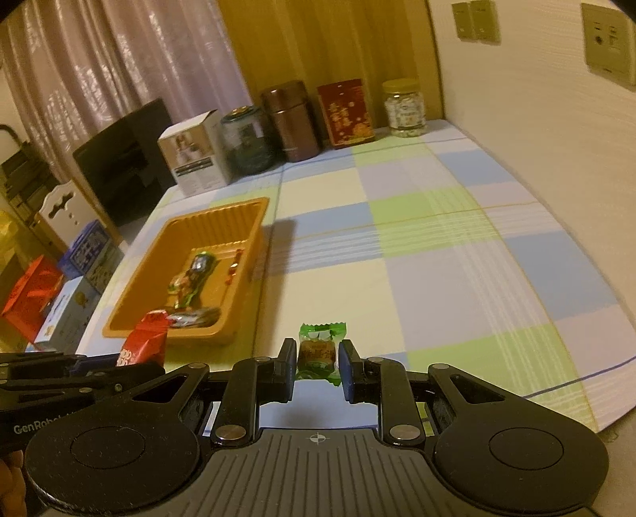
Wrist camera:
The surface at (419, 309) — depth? 0.317 meters from the camera.
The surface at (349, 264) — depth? 0.397 meters from the camera.
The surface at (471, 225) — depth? 0.388 meters from the camera.
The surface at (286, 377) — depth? 0.093 meters from the camera.
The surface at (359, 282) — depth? 0.370 meters from the camera.
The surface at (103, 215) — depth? 1.361 meters from the camera.
